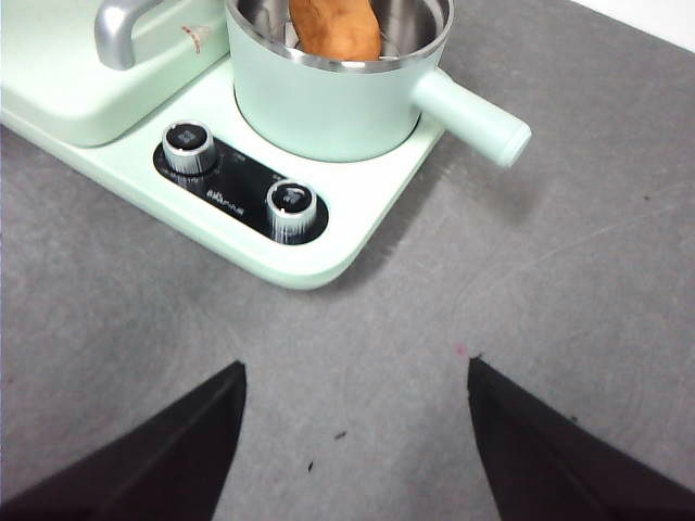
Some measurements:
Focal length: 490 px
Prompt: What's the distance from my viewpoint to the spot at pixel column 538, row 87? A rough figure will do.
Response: It's 21 inches away.

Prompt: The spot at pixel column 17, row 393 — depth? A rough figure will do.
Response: Roughly 12 inches from the viewpoint.

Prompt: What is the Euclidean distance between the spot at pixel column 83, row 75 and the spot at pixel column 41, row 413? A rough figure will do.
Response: 9 inches or so.

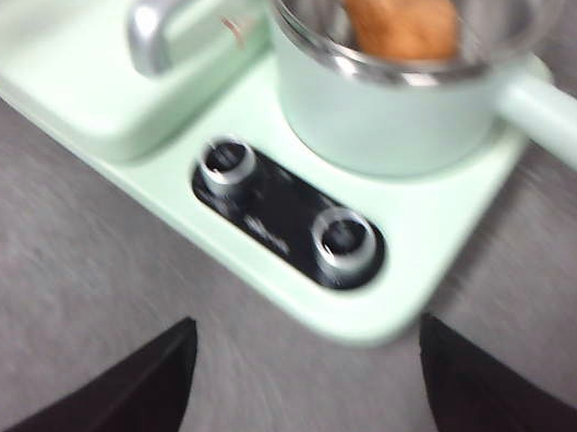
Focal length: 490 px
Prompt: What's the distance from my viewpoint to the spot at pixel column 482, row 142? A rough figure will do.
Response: It's 12 inches away.

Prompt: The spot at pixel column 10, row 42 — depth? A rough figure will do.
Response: Roughly 13 inches from the viewpoint.

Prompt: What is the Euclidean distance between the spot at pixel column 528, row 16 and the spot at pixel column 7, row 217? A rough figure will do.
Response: 15 inches or so.

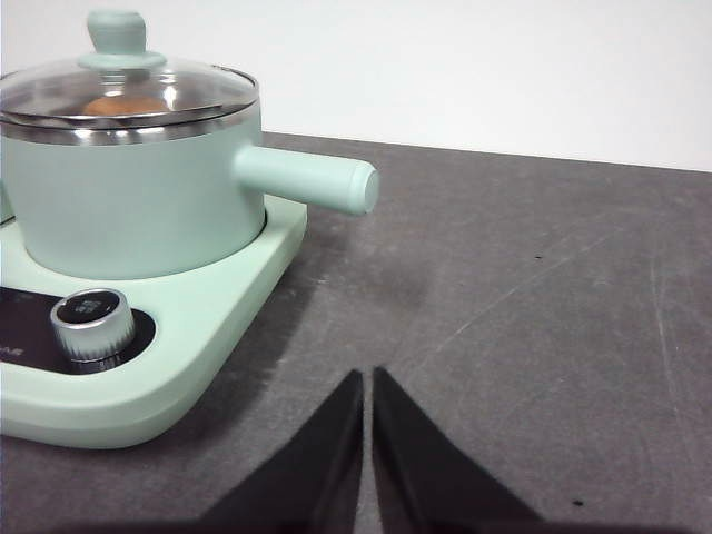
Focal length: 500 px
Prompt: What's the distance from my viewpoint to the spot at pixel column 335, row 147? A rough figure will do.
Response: It's 28 inches away.

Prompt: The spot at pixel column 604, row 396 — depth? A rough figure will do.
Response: Roughly 12 inches from the viewpoint.

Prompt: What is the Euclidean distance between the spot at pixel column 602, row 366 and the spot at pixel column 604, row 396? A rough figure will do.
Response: 1 inch or so.

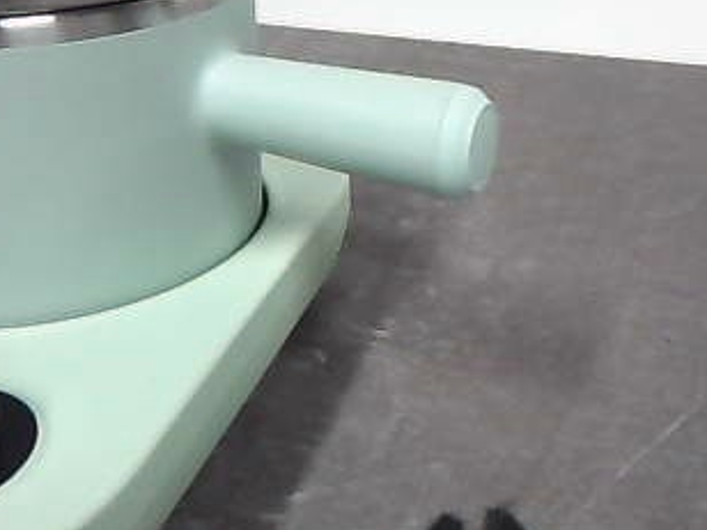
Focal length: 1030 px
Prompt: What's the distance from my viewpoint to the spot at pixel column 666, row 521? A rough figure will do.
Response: It's 12 inches away.

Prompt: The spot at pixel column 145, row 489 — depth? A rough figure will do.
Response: Roughly 10 inches from the viewpoint.

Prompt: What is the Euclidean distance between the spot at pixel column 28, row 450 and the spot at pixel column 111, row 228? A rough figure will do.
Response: 3 inches or so.

